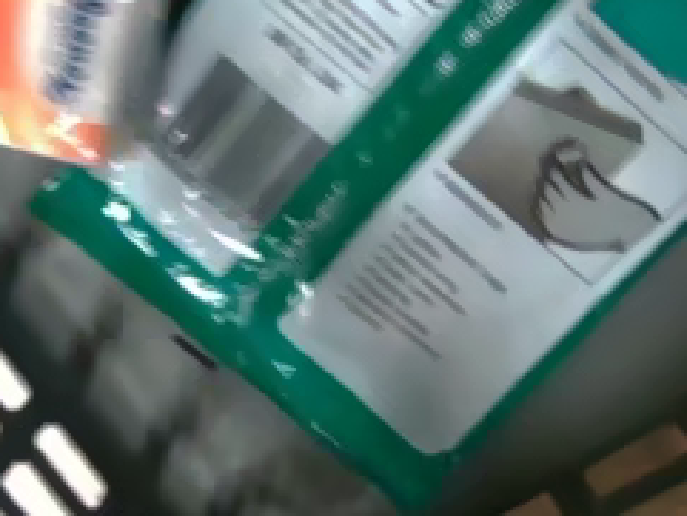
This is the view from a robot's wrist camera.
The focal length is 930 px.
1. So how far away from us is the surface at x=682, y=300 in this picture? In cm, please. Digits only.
26.2
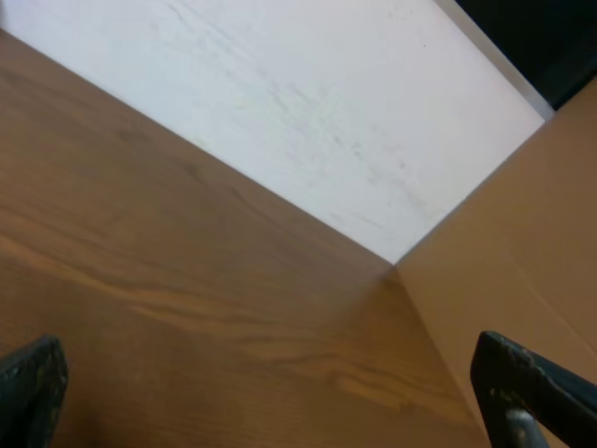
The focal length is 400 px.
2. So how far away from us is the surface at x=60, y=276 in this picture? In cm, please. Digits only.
27.0
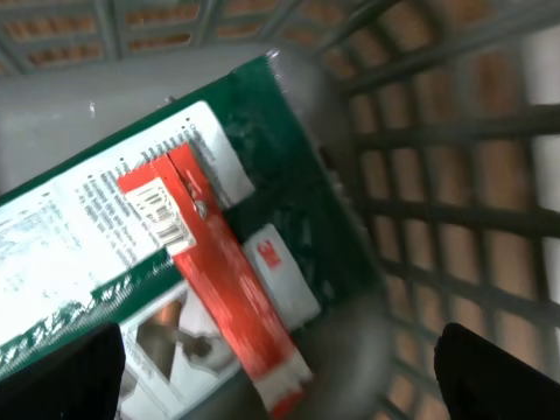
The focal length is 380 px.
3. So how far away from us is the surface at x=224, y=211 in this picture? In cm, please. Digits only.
19.7
